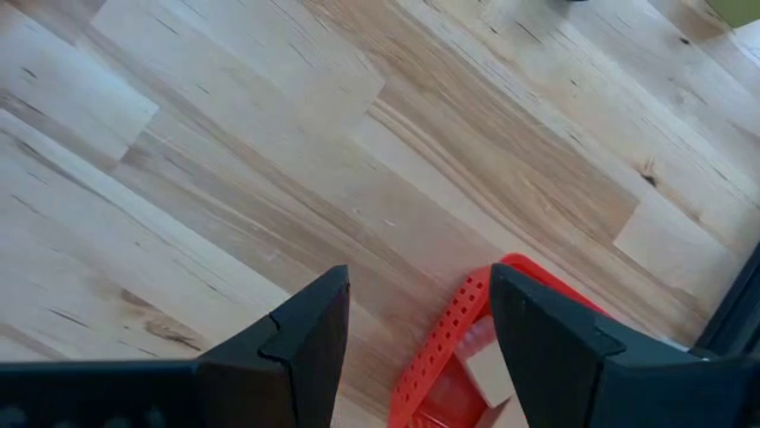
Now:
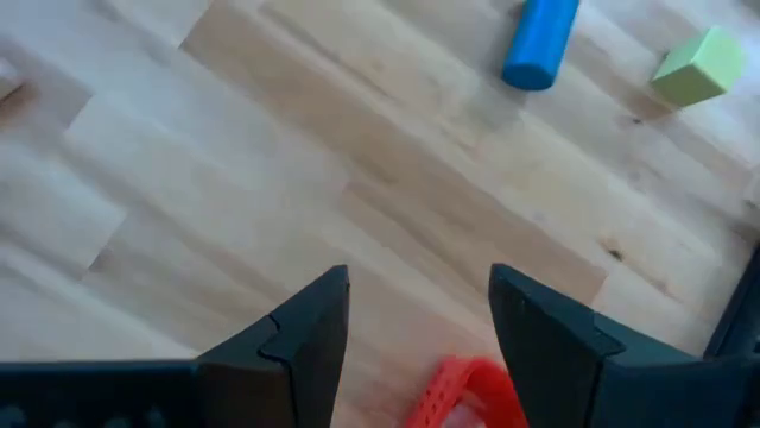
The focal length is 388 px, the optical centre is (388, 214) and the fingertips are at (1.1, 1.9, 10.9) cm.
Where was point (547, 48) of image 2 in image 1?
out of view
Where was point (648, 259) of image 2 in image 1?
[684, 188]
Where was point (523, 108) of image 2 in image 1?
[565, 19]
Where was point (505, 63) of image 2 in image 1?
out of view
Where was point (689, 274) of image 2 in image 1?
[725, 206]
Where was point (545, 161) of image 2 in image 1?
[586, 78]
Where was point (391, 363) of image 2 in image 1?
[419, 275]
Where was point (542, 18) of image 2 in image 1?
out of view
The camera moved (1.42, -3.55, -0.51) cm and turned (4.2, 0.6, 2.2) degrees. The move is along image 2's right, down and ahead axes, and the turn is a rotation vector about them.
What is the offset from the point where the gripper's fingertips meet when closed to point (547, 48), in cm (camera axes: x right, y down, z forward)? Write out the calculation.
Same point in image 1: out of view, so can't triangulate
Depth ≈ 21.5 cm
Right of the camera = (x − centre x) × depth ÷ focal length = (547 − 388) × 21.5 ÷ 388 = 8.8 cm
Down from the camera = (y − centre y) × depth ÷ focal length = (48 − 214) × 21.5 ÷ 388 = -9.2 cm
Offset = (right, down, depth) − fingertips = (8.8, -9.2, 21.5) − (1.1, 1.9, 10.9) = (7.7, -11.1, 10.6) cm
Is that point where the fingertips would close? no
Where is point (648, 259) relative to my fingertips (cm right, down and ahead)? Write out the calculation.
Same point in image 1: (684, 188)
Lens distortion: small
Without the rotation = (684, 188) rotated by (-4.2, -0.6, -2.2) degrees = (676, 205)
Shift in y = 205 − 259 = -54 px
Pixels from centre = 205 − 214 = -9 px
Depth = (focal length × move down − pixels from centre × move ahead) ÷ shift = (388 × (-3.55) − (-9) × (-0.51)) ÷ (-54) = (-1377.4 − 4.59) ÷ (-54) = -1381.99 ÷ (-54) = 25.6 cm
Right of the camera = (x − centre x) × depth ÷ focal length = (648 − 388) × 25.6 ÷ 388 = 17.2 cm
Down from the camera = (y − centre y) × depth ÷ focal length = (259 − 214) × 25.6 ÷ 388 = 3.0 cm
Offset = (right, down, depth) − fingertips = (17.2, 3.0, 25.6) − (1.1, 1.9, 10.9) = (16.1, 1.1, 14.7) cm
Is that point where the fingertips would close? no
